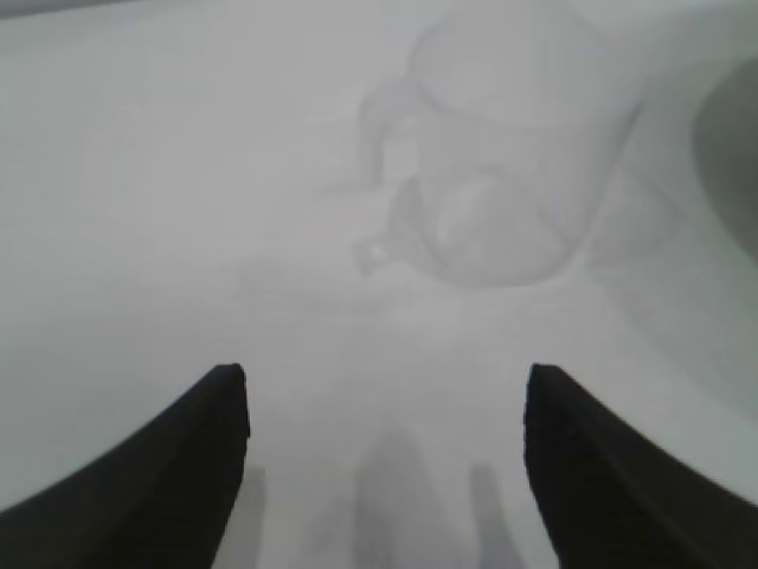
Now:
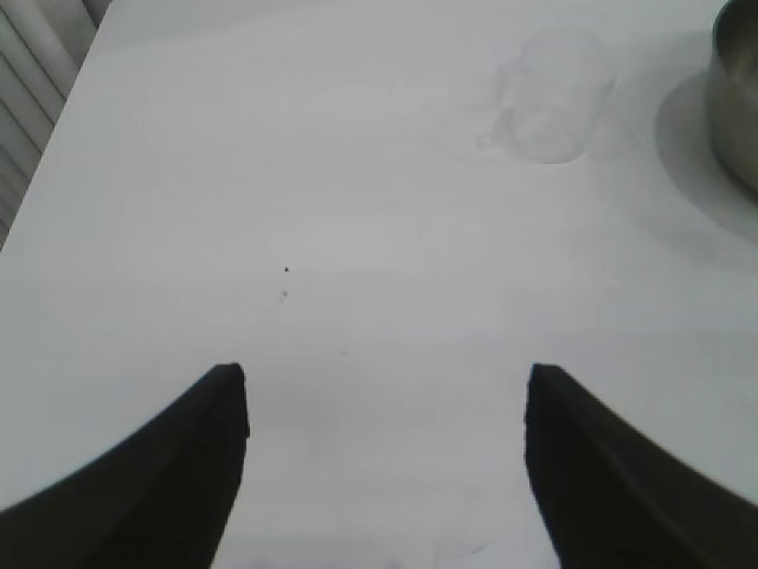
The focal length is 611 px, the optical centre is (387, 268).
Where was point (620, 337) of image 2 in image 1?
out of view
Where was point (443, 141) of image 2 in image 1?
[281, 287]
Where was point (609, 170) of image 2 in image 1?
[638, 297]
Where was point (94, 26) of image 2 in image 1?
out of view
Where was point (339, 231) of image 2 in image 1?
out of view
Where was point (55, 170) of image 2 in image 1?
out of view
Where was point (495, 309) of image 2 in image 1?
out of view
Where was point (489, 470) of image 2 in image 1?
out of view
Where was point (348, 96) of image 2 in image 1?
[82, 217]
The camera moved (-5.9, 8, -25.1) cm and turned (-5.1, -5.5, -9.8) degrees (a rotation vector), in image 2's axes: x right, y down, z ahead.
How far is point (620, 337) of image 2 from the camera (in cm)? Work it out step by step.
In image 1: out of view, so can't triangulate
Estimated depth ≈ 37.8 cm
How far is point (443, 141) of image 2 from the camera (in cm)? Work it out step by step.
In image 1: (281, 287)
Lens distortion: small
Without the rotation = (281, 287) rotated by (5.1, 5.5, 9.8) degrees = (343, 220)
Disparity in x = 343 - 443 = -100 px
Pixels from centre = 343 - 387 = -44 px
Depth = (focal length · move right - pixels from centre · move ahead) / disparity = (611 · (-5.9) - (-44) · (-25.1)) / (-100) = (-3604.9 - 1104.4) / (-100) = -4709.3 / (-100) = 47.1 cm
